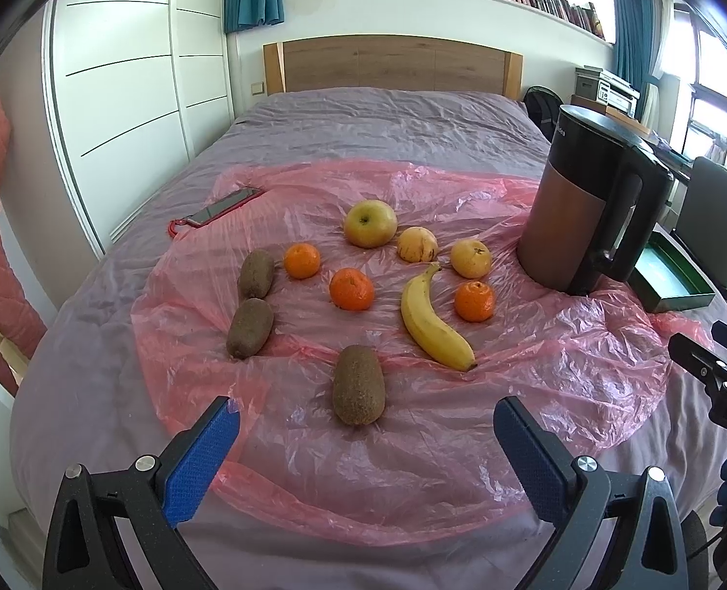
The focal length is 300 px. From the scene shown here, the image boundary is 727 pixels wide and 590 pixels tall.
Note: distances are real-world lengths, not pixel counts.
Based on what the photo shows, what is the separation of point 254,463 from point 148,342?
0.19 metres

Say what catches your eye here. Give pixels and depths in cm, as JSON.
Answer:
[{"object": "bed", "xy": [387, 125], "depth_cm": 95.9}, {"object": "banana", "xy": [433, 320], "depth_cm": 27.4}, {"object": "yellow-green apple", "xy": [370, 223], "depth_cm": 38.1}, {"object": "phone", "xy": [224, 205], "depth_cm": 53.1}, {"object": "pink plastic sheet", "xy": [533, 373], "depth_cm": 23.4}]

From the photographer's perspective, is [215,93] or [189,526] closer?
[189,526]

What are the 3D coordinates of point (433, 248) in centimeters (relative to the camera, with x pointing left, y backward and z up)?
(-8.7, -36.4, 5.9)

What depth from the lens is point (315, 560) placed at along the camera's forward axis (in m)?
0.13

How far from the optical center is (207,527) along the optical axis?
13.8cm

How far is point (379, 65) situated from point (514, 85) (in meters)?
0.83

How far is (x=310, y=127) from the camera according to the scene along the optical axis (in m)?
0.97

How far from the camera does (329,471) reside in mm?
181

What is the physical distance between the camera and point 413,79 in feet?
4.58

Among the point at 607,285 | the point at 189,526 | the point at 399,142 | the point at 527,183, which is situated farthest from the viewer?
the point at 399,142

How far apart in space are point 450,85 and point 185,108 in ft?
4.70

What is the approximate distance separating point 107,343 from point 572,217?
59.3 centimetres

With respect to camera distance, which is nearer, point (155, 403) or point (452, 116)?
point (155, 403)

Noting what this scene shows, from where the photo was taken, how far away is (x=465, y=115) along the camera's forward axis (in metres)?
1.13

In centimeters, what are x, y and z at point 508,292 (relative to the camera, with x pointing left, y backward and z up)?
(-17.1, -32.4, 0.5)

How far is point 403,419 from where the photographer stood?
21.4 cm

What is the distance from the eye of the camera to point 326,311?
1.024 ft
